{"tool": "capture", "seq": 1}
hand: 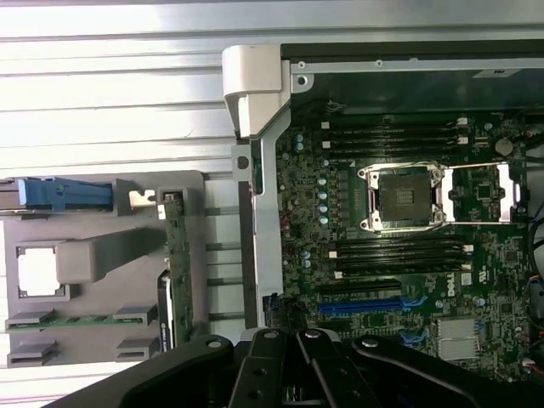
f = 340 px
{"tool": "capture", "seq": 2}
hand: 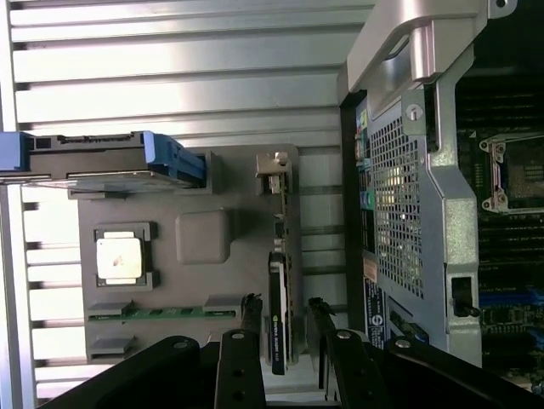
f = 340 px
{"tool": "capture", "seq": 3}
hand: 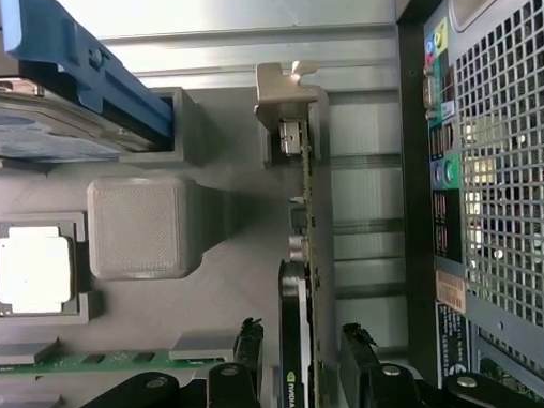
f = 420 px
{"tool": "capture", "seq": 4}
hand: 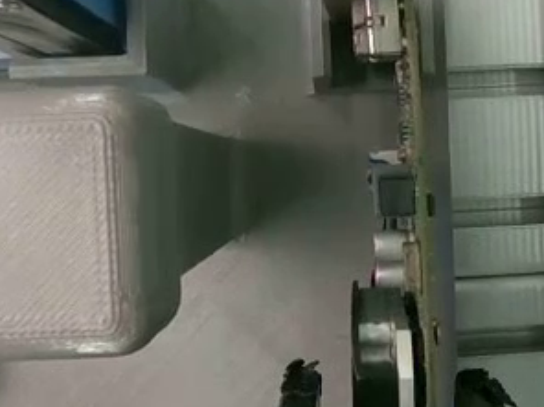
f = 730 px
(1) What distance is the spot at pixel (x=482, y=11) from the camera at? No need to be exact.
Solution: Approx. 21 centimetres
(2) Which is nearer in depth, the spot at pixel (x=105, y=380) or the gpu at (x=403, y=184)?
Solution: The gpu at (x=403, y=184)
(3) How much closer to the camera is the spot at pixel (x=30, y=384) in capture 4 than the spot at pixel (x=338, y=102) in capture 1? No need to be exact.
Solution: 8 centimetres
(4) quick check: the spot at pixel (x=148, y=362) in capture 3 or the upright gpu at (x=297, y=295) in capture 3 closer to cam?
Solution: The upright gpu at (x=297, y=295) in capture 3
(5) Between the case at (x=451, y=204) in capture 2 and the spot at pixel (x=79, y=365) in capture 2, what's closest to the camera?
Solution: The case at (x=451, y=204) in capture 2
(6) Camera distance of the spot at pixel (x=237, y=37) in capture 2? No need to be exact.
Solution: Approx. 33 centimetres
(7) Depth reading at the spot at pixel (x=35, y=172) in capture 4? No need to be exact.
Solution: Approx. 8 centimetres
